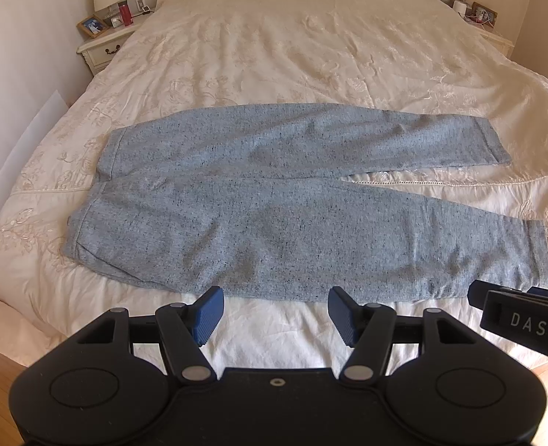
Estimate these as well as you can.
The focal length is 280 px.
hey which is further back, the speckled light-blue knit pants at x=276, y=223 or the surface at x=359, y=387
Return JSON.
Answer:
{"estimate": "speckled light-blue knit pants at x=276, y=223"}
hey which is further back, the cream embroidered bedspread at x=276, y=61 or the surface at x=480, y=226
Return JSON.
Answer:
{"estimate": "cream embroidered bedspread at x=276, y=61"}
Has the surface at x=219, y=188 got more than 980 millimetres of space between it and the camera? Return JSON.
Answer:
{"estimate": false}
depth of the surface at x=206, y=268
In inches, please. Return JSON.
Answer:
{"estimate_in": 14.8}
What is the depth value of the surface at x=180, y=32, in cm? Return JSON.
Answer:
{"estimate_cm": 85.9}
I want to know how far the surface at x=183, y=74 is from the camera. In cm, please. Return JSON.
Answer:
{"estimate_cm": 65.5}
